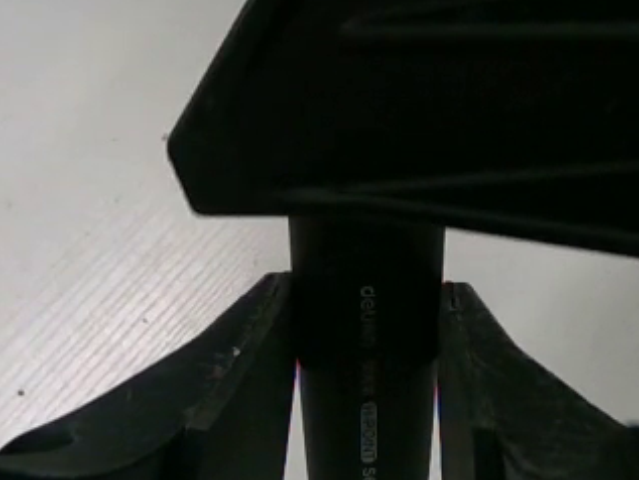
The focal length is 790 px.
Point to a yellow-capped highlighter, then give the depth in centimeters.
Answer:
(365,398), 14.2 centimeters

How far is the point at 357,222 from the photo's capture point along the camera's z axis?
127mm

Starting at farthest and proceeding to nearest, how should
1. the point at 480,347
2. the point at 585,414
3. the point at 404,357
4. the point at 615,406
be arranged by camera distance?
the point at 615,406
the point at 404,357
the point at 480,347
the point at 585,414

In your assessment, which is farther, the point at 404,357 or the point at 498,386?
the point at 404,357

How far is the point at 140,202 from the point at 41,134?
0.056 metres

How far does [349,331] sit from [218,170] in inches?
1.88

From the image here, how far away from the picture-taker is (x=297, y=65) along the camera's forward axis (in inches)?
3.47

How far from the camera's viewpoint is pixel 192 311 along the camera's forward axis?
337 mm

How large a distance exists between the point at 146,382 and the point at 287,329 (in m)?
0.036

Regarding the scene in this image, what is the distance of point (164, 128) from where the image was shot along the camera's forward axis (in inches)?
13.85

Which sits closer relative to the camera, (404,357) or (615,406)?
(404,357)

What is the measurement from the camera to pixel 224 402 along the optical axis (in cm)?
8.9

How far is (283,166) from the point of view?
9.5 centimetres

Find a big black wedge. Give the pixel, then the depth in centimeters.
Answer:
[563, 13], 7.6 centimeters

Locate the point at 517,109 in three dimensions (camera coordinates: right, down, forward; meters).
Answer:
(0.021, -0.014, 0.082)

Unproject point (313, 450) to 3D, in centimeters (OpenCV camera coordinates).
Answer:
(-0.1, 4.0, 15.2)

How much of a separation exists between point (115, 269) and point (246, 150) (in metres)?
0.260

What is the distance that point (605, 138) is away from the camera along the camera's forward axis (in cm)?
8.0

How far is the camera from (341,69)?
0.284ft
